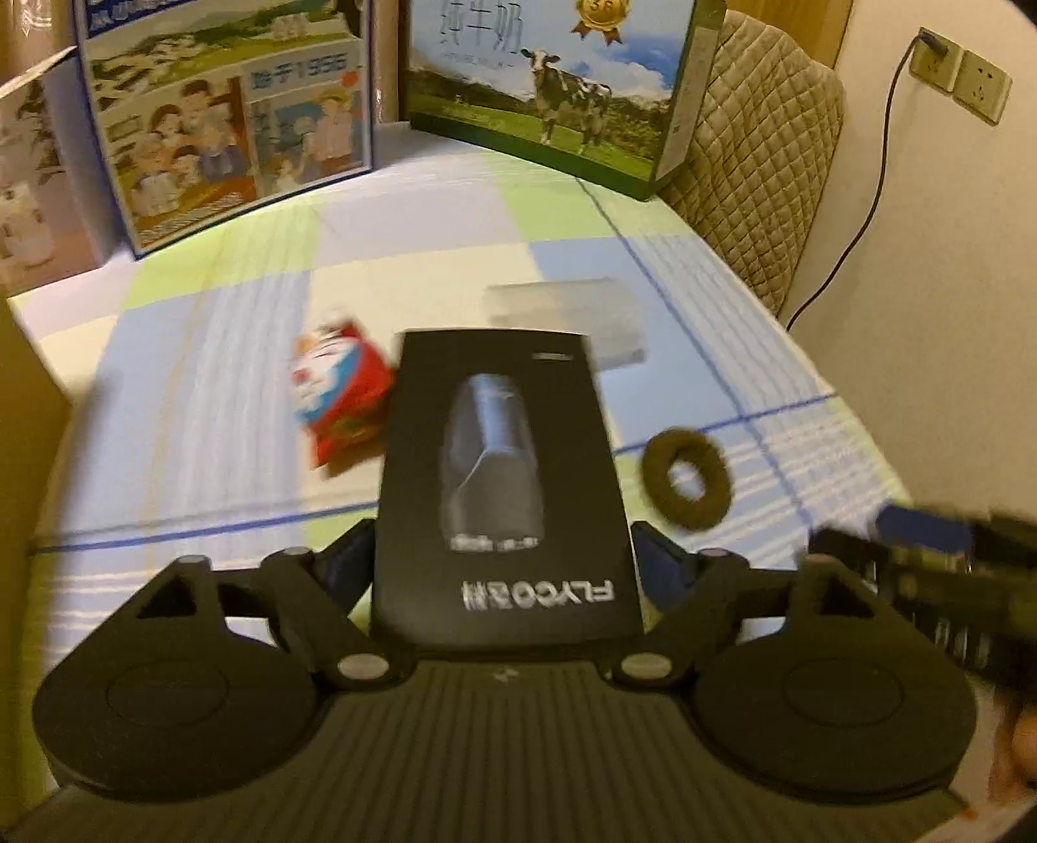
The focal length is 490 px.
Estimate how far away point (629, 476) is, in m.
0.212
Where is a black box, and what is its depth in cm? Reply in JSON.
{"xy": [502, 522], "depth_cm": 12.7}
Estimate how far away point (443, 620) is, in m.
0.111
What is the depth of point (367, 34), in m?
0.280
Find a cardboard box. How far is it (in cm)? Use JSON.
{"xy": [592, 89], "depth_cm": 33.5}
